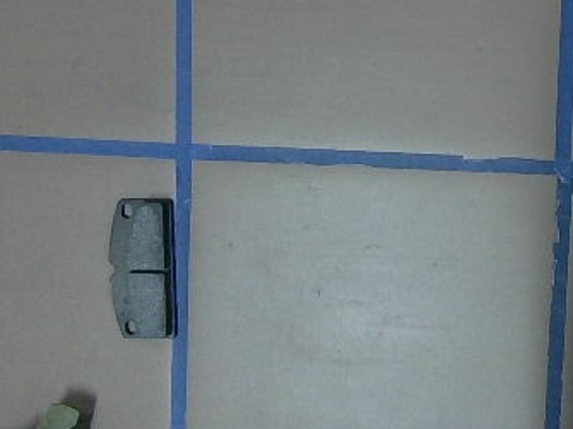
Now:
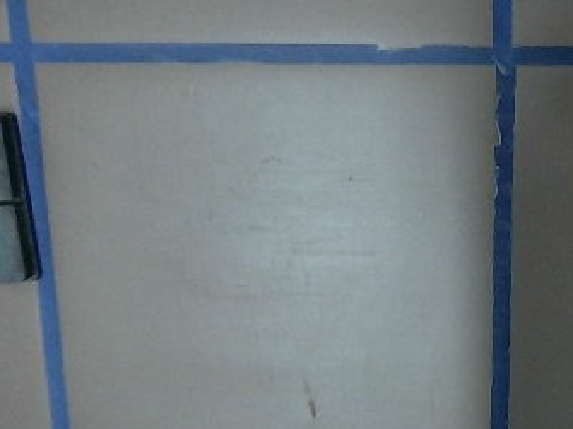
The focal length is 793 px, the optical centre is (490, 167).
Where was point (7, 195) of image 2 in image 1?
[160, 266]
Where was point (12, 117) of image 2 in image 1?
[170, 202]
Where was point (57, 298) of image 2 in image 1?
[187, 354]
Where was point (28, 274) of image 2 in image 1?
[167, 332]
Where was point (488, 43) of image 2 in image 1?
[551, 157]
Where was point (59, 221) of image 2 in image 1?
[196, 289]
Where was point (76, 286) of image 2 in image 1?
[203, 344]
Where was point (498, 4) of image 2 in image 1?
[561, 128]
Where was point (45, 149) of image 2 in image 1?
[192, 230]
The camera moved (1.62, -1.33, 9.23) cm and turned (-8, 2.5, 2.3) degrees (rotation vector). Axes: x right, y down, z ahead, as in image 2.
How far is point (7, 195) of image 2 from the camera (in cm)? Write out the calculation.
Match in image 1: (160, 266)
Lens distortion: small
With the camera's turn undone = (160, 266) rotated by (8, -2.5, -2.3) degrees = (124, 170)
Disparity in x = 124 - 7 = 117 px
Pixels from centre = 124 - 490 = -366 px
Depth = (focal length * move right - pixels from centre * move ahead) / disparity = (793 * 1.62 - (-366) * 9.23) / 117 = (1284.66 - (-3378.18)) / 117 = 4662.84 / 117 = 39.9 cm
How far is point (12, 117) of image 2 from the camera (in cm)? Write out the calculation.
Match in image 1: (170, 202)
Lens distortion: small
With the camera's turn undone = (170, 202) rotated by (8, -2.5, -2.3) degrees = (128, 104)
Disparity in x = 128 - 12 = 116 px
Pixels from centre = 128 - 490 = -362 px
Depth = (focal length * move right - pixels from centre * move ahead) / disparity = (793 * 1.62 - (-362) * 9.23) / 116 = (1284.66 - (-3341.26)) / 116 = 4625.92 / 116 = 39.9 cm
